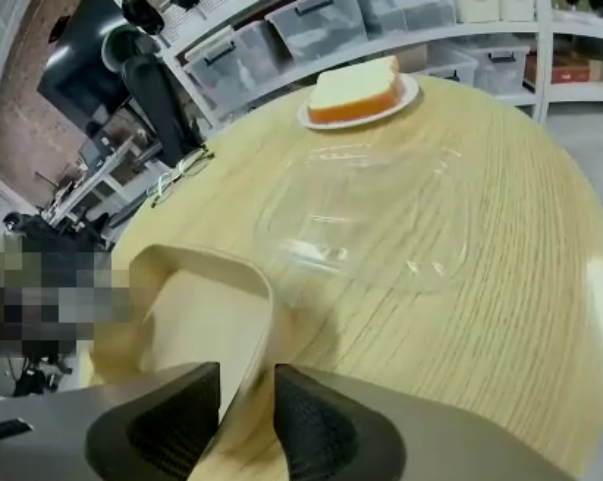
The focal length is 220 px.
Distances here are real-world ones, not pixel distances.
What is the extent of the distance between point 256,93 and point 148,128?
1120 mm

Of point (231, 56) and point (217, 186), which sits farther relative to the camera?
point (231, 56)

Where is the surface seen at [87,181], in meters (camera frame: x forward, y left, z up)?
(1.531, 2.056, 0.650)

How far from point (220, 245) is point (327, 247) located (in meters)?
0.105

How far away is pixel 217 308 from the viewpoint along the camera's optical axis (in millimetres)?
138

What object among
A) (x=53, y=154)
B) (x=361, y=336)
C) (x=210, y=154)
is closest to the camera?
(x=361, y=336)

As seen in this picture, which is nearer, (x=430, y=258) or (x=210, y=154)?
(x=430, y=258)

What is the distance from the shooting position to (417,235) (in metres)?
0.138

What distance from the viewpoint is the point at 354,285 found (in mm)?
135

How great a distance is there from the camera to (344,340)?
0.118 metres

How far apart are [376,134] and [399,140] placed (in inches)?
1.04

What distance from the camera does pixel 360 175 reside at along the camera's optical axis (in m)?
0.187

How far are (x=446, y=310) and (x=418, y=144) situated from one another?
0.141 m

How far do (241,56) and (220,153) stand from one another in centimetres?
94.7

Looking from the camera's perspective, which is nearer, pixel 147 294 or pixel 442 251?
pixel 442 251

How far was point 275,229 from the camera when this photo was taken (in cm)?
18.7

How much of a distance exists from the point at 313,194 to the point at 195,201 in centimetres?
17.0

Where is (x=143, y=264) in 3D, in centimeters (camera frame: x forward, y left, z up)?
(15.4, 13.1, -1.9)

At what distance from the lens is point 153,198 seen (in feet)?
1.170

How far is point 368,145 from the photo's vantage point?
0.674 feet

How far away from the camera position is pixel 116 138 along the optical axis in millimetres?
1731

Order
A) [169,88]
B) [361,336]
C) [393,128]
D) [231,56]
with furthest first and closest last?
1. [231,56]
2. [169,88]
3. [393,128]
4. [361,336]

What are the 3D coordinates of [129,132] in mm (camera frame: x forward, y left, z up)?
(1709, 1658, 1148)
